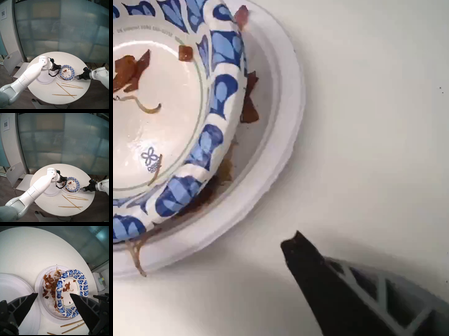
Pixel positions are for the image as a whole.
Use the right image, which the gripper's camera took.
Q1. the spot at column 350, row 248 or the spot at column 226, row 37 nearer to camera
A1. the spot at column 226, row 37

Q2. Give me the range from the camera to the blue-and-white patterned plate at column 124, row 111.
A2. around 7.6 inches

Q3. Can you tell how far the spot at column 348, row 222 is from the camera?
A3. around 7.1 inches

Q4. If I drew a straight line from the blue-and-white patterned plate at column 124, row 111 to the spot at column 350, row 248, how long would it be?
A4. around 6.7 inches

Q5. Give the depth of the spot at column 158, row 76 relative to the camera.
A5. around 7.7 inches

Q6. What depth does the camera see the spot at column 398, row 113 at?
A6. around 8.4 inches

